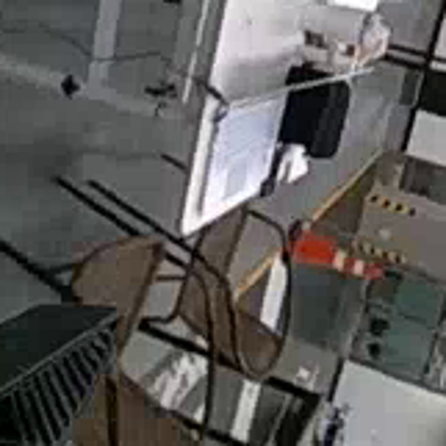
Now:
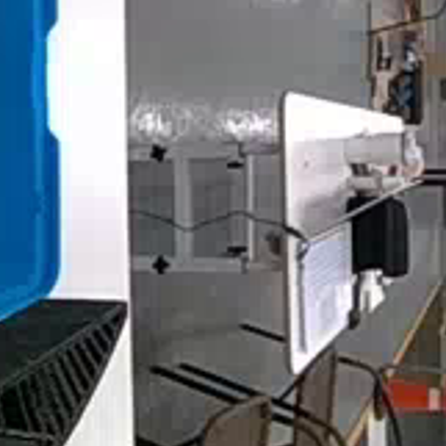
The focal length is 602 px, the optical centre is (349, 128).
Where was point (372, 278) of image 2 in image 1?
[297, 151]
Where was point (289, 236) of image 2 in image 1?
[208, 97]
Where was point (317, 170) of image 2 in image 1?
[260, 30]
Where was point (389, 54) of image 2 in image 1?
out of view
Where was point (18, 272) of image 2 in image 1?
out of view
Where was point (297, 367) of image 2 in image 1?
[188, 228]
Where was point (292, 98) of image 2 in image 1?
out of view
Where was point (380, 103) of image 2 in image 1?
out of view
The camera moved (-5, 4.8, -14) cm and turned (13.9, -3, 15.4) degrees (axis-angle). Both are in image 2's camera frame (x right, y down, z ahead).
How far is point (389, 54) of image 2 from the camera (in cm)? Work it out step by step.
Same point in image 1: out of view, so can't triangulate
Estimated depth ≈ 530.8 cm
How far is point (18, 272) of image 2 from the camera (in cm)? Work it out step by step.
Same point in image 1: out of view, so can't triangulate
Estimated depth ≈ 43.1 cm
